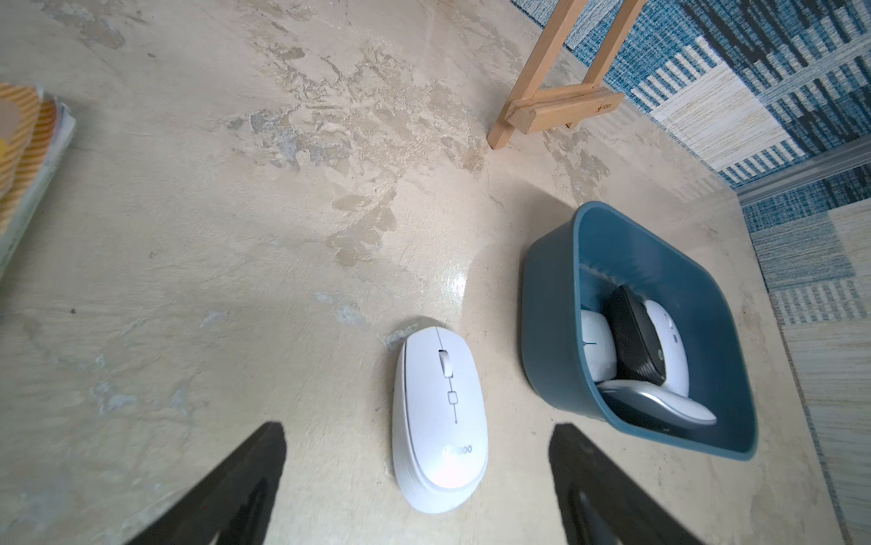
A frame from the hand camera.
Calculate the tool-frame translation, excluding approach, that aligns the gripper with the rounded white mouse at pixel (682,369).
264 mm to the right and 140 mm down.
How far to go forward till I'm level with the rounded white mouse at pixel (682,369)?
167 mm.
